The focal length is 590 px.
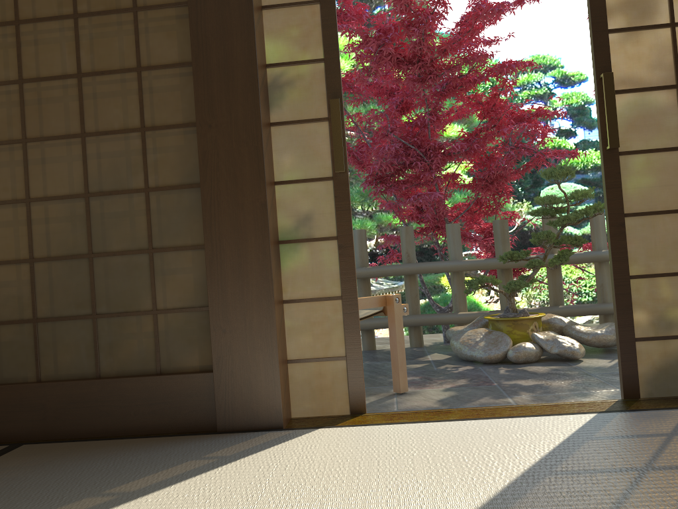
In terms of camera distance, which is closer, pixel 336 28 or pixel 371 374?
pixel 336 28

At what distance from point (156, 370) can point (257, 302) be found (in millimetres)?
529

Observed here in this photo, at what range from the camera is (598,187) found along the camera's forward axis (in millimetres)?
8253

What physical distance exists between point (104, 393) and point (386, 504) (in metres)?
1.39

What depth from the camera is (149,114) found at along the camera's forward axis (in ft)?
7.91

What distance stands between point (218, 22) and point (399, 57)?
9.63 feet

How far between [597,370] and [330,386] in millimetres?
1850

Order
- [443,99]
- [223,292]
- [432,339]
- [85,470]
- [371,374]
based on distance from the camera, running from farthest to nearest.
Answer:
[432,339], [443,99], [371,374], [223,292], [85,470]

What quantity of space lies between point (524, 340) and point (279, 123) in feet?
8.45

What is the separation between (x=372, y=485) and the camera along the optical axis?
5.20 feet

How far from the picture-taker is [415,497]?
1.48 m

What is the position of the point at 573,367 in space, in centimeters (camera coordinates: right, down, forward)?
(143, 69, 357)

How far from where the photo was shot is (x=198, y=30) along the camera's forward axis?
2306mm

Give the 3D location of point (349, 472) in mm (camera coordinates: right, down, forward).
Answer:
(32, 630, 1702)

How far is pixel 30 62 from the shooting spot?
2456mm

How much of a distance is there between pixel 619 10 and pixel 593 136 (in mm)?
6416

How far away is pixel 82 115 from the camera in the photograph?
243 centimetres

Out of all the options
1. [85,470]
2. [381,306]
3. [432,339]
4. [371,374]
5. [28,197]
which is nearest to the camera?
[85,470]

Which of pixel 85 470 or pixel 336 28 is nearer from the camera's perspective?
pixel 85 470

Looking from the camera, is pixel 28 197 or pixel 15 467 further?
pixel 28 197

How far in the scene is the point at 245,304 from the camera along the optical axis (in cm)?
227

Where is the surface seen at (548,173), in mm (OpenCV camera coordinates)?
(1462, -566, 4097)

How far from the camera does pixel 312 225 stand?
96.9 inches
